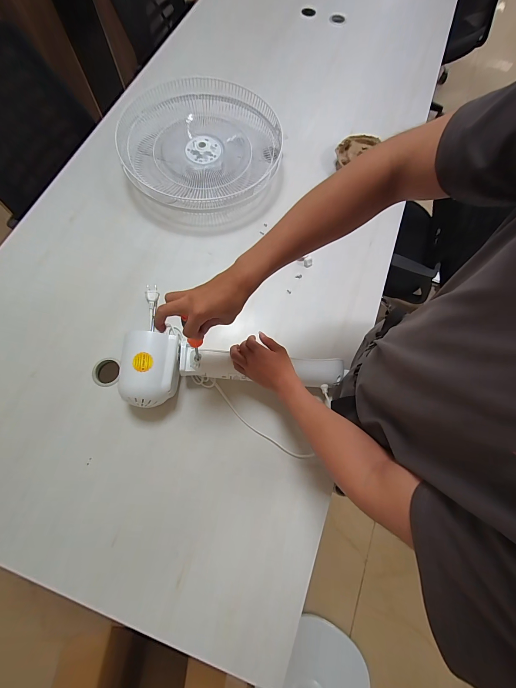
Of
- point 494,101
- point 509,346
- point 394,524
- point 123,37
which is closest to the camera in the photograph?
point 509,346

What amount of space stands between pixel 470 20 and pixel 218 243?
1767 mm

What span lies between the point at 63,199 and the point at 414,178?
2.877 ft

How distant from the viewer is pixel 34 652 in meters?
1.202

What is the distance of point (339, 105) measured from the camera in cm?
143.3

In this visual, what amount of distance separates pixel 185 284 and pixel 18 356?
40.1 cm

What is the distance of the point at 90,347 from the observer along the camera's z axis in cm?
69.0

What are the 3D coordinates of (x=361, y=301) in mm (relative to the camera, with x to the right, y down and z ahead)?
(265, -110, 739)

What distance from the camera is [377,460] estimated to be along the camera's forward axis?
0.369 meters

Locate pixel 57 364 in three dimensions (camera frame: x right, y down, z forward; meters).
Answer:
(-0.455, 0.046, 0.655)

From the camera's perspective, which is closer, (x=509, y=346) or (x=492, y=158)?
(x=509, y=346)

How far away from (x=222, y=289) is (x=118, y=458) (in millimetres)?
450

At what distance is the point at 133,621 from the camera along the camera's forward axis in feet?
1.679

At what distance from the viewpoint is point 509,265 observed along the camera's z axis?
0.819 feet

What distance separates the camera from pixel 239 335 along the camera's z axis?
733 mm

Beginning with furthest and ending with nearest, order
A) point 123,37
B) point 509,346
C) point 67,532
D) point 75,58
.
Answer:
point 75,58, point 123,37, point 67,532, point 509,346

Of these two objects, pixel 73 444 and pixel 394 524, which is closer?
pixel 394 524

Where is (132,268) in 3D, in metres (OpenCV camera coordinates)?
(-0.328, -0.196, 0.754)

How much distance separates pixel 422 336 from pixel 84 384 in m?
0.673

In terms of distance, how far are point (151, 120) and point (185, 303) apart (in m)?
0.736

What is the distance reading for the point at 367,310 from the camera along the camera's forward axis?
733 mm

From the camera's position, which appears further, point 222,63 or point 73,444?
point 222,63

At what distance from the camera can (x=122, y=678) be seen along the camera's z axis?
3.282 ft
